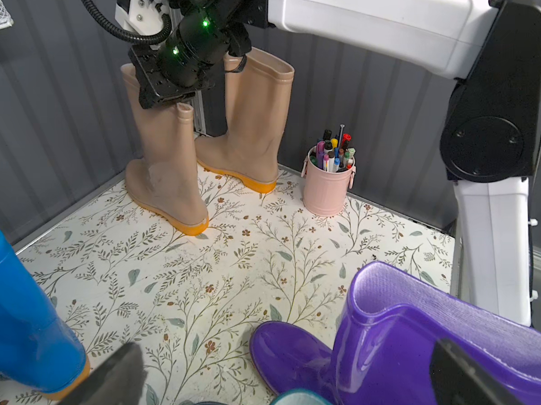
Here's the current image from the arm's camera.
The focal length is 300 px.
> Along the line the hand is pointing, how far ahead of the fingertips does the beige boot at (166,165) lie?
Looks like 38.3 centimeters.
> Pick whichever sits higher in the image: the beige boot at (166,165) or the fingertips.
In the image, the beige boot at (166,165) appears higher than the fingertips.
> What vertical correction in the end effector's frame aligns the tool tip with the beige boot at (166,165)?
Move the gripper 10.8 centimeters down.
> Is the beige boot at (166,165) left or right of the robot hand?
left
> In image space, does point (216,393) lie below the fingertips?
Yes.
